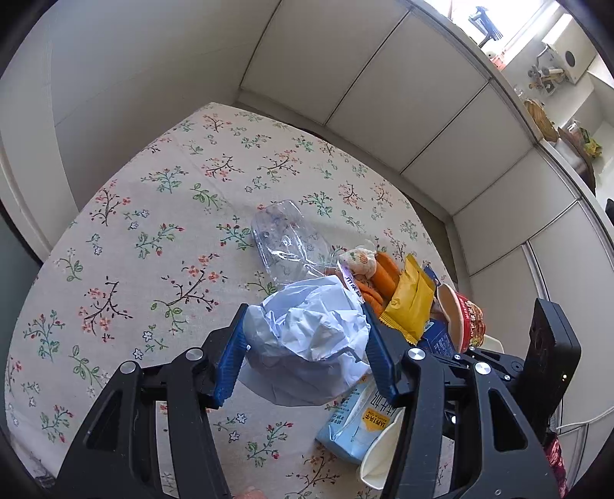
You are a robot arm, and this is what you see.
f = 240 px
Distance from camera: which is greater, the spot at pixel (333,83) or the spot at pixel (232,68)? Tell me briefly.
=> The spot at pixel (333,83), it's more distant.
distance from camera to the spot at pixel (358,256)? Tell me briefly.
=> About 27.6 centimeters from the camera.
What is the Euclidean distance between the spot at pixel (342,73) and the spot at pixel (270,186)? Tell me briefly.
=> 70.1 centimeters or so.
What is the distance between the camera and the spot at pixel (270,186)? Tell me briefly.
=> Approximately 29.3 centimeters.
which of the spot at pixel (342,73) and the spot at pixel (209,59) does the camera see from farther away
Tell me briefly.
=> Farther: the spot at pixel (342,73)
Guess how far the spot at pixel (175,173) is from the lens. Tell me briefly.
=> About 24.0 centimeters.
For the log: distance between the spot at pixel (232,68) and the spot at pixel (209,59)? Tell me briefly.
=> Around 19.5 centimeters.
